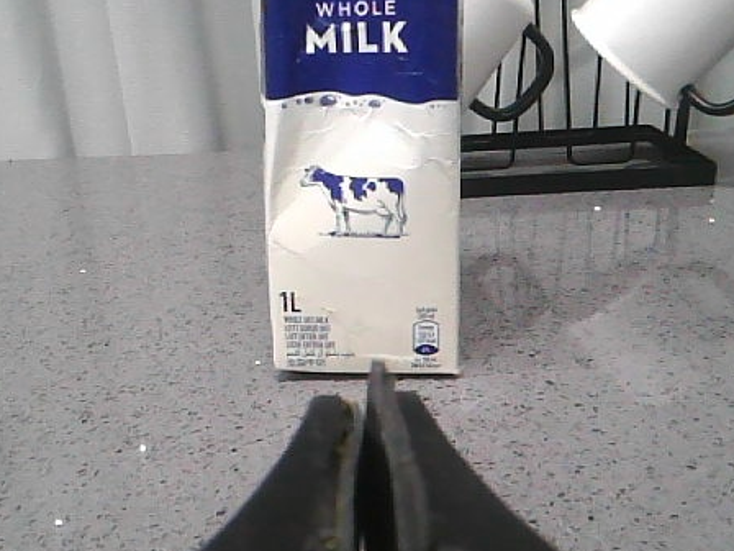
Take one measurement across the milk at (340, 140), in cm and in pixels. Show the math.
Real size: about 6.8 cm
Endpoints: (266, 140), (457, 140)
Size in pixels = 457 - 266 = 191 px
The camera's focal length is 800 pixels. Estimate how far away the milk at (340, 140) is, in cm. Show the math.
Distance from the camera = focal length * real size / size in pixels = 800 * 6.8 / 191 = 28.5 cm
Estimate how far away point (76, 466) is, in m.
0.280
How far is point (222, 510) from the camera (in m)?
0.253
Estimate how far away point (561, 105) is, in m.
0.662
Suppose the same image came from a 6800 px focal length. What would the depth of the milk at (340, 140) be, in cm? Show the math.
Distance from the camera = focal length * real size / size in pixels = 6800 * 6.8 / 191 = 242.1 cm
